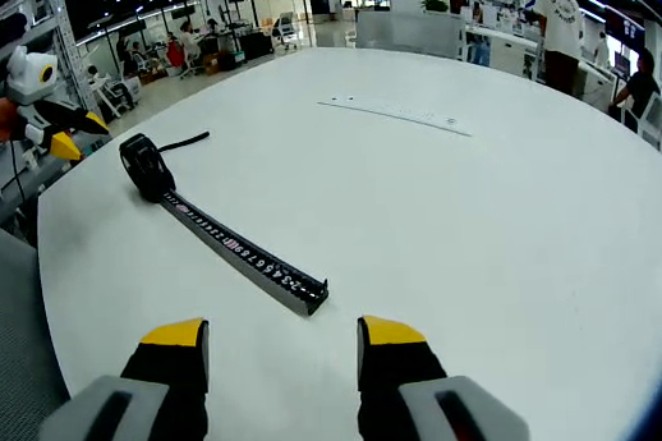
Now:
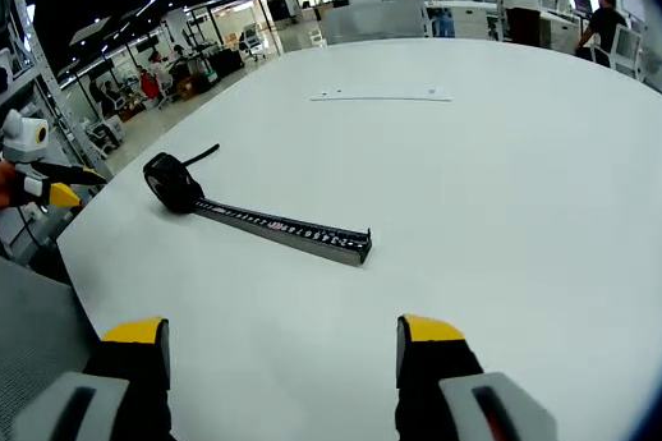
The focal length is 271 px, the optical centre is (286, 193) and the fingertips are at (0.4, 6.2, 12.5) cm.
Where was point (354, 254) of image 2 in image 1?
[302, 304]
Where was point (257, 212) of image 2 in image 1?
[217, 222]
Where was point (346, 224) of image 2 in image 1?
[306, 265]
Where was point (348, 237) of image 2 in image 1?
[302, 280]
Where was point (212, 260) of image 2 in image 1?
[161, 263]
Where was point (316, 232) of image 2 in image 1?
[269, 263]
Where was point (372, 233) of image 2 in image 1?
[329, 284]
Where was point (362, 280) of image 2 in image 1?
[304, 335]
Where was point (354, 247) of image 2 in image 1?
[305, 295]
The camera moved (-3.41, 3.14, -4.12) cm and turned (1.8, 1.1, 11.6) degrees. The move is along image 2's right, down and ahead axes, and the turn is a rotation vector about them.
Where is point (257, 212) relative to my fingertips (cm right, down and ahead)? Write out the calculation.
Same point in image 1: (217, 222)
Lens distortion: small
Without the rotation = (217, 222) rotated by (-1.8, -1.1, -11.6) degrees = (219, 245)
Disparity in x = 219 - 257 = -38 px
Pixels from centre = 219 - 286 = -67 px
Depth = (focal length * move right - pixels from centre * move ahead) / disparity = (271 * (-3.41) - (-67) * (-4.12)) / (-38) = (-924.11 - 276.04) / (-38) = -1200.15 / (-38) = 31.6 cm
Right of the camera = (x - centre x) * depth / focal length = (257 - 286) * 31.6 / 271 = -3.4 cm
Down from the camera = (y - centre y) * depth / focal length = (212 - 193) * 31.6 / 271 = 2.2 cm
Offset = (right, down, depth) - fingertips = (-3.4, 2.2, 31.6) - (0.4, 6.2, 12.5) = (-3.8, -4.0, 19.1) cm
Is that point where the fingertips would close? no
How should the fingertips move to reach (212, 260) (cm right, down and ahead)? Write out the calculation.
Same point in image 1: (161, 263)
Lens distortion: too large to triangulate
Depth by eye: about 29.4 cm
Right of the camera: about -8.4 cm
Down from the camera: about 7.6 cm
Offset = (right, down, depth) - fingertips = (-8.4, 7.6, 29.4) - (0.4, 6.2, 12.5) = (-8.8, 1.4, 16.9) cm
Is that point where the fingertips would close? no
